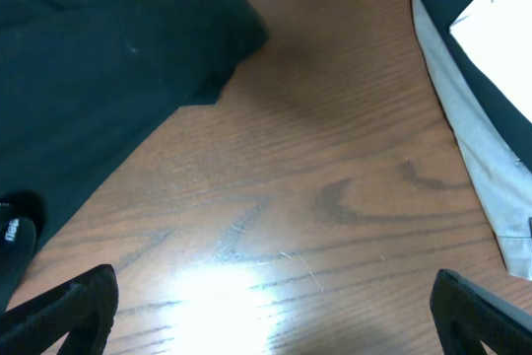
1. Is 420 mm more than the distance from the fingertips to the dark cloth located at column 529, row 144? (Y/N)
Y
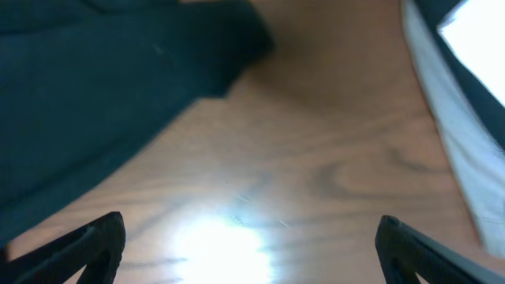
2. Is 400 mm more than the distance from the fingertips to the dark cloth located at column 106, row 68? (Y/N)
Y
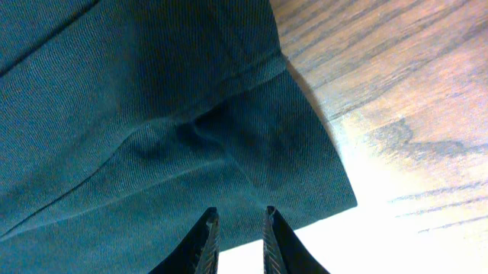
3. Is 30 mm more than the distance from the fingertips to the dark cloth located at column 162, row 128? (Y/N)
N
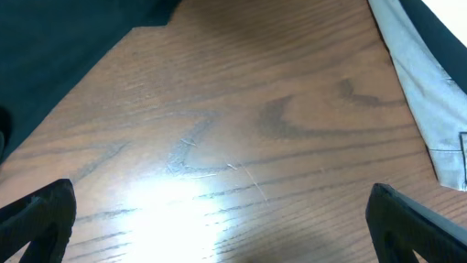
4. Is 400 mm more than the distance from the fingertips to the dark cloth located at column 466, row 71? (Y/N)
Y
